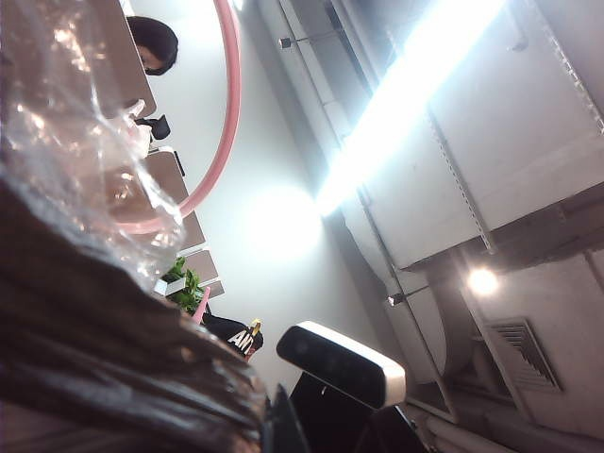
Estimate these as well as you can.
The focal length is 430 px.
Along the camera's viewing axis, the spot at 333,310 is 503.3 cm out.
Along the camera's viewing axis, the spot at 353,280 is 517.2 cm out.
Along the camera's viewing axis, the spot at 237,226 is 495.1 cm out.
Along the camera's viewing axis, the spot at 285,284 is 494.7 cm out.
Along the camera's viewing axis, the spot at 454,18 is 234.2 cm out.
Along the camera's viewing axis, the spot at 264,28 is 567.4 cm out.
